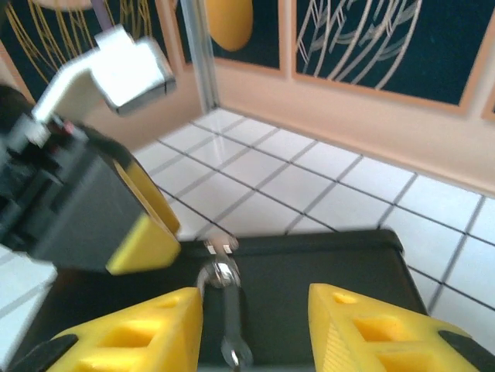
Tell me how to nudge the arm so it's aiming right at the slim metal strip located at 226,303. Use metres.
left by 0.014 meters and down by 0.062 meters
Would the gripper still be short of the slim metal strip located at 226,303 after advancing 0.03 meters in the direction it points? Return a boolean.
true
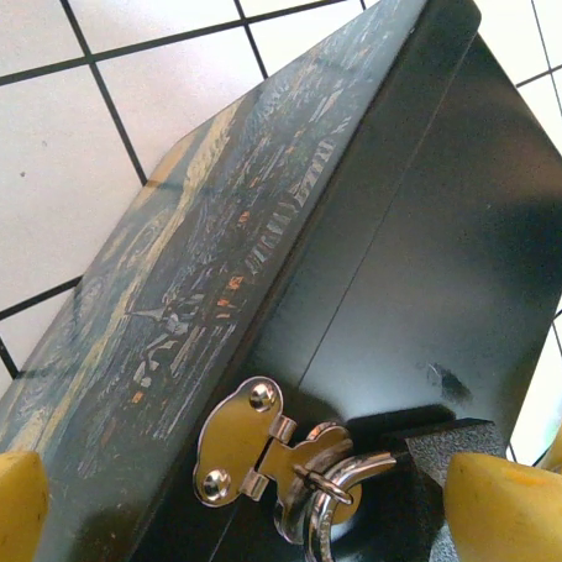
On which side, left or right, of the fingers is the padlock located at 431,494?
right
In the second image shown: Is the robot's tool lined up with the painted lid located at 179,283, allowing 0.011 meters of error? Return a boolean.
false
